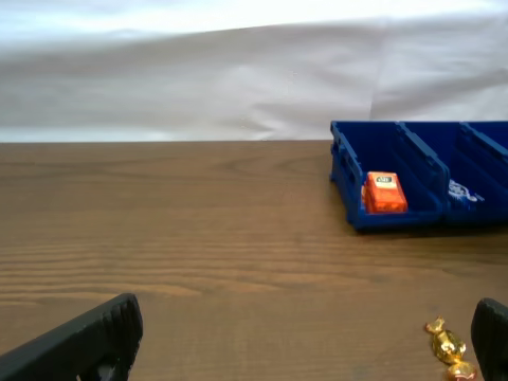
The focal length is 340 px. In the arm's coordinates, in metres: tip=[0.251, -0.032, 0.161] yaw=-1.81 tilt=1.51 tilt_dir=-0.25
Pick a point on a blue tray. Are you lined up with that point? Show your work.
Blue tray: pixel (495, 157)
Where the gripper would land if lowered straight down: below the image
Gap right in the image ≈ 0.228 m
Gap up in the image ≈ 0.338 m
Image right, in the arm's axes = (cos(yaw), sin(yaw)) = (cos(-1.81), sin(-1.81)) = (-0.237, -0.972)
Image up, in the arm's axes = (-sin(yaw), cos(yaw)) = (0.972, -0.237)
Move = gap right × image right + gap up × image up = 0.228 × (-0.237, -0.972) + 0.338 × (0.972, -0.237) = (0.274, -0.302) m
Goal = tip + move = (0.251, -0.032) + (0.274, -0.302) = (0.525, -0.334) m
Length of the move = √(0.274² + (-0.302)²) = 0.408 m
Lined up (within 0.02 m)? 0.408 ≥ 0.02, so no
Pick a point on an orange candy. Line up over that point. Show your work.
Orange candy: pixel (383, 196)
Where the gripper would land if lowered straight down: below the image
Gap right in the image ≈ 0.086 m
Gap up in the image ≈ 0.274 m
Image right, in the arm's axes = (cos(yaw), sin(yaw)) = (cos(-1.81), sin(-1.81)) = (-0.237, -0.972)
Image up, in the arm's axes = (-sin(yaw), cos(yaw)) = (0.972, -0.237)
Move = gap right × image right + gap up × image up = 0.086 × (-0.237, -0.972) + 0.274 × (0.972, -0.237) = (0.246, -0.149) m
Goal = tip + move = (0.251, -0.032) + (0.246, -0.149) = (0.497, -0.181) m
Length of the move = √(0.246² + (-0.149)²) = 0.288 m
Lined up before moving (within 0.02 m)? 0.288 ≥ 0.02, so no
